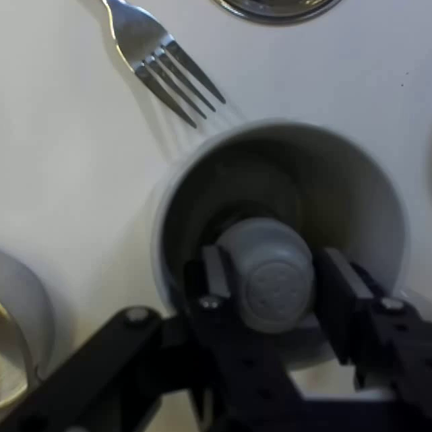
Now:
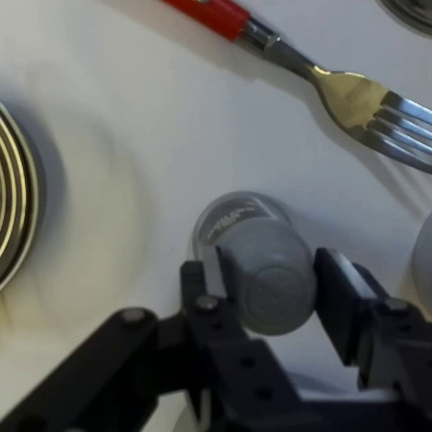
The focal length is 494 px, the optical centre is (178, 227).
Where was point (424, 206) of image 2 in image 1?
[174, 149]
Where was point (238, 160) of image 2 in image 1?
[27, 53]
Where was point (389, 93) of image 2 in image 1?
[172, 41]
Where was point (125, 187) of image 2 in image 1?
out of view
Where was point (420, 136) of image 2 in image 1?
[186, 87]
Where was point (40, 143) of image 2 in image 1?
out of view
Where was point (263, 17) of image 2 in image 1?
out of view
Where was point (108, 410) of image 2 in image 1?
on the gripper
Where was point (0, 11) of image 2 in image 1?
out of view
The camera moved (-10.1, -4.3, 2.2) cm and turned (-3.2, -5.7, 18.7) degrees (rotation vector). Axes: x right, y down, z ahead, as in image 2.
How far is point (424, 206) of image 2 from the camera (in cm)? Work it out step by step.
In image 1: (174, 149)
Lens distortion: small
Corrected for the turn = (174, 149) rotated by (3.2, 5.7, -18.7) degrees = (193, 118)
Parallax in x = 193 - 424 = -231 px
Pixels from centre = 193 - 178 = 15 px
Depth = (focal length · move right - pixels from centre · move ahead) / parallax = (494 · (-10.1) - 15 · 2.2) / (-231) = (-4989.4 - 33) / (-231) = -5022.4 / (-231) = 21.7 cm
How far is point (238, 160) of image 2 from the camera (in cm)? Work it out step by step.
In image 1: (27, 53)
Lens distortion: small
Corrected for the turn = (27, 53) rotated by (3.2, 5.7, -18.7) degrees = (25, 77)
Parallax in x = 25 - 238 = -213 px
Pixels from centre = 25 - 178 = -153 px
Depth = (focal length · move right - pixels from centre · move ahead) / parallax = (494 · (-10.1) - (-153) · 2.2) / (-213) = (-4989.4 - (-336.6)) / (-213) = -4652.8 / (-213) = 21.8 cm
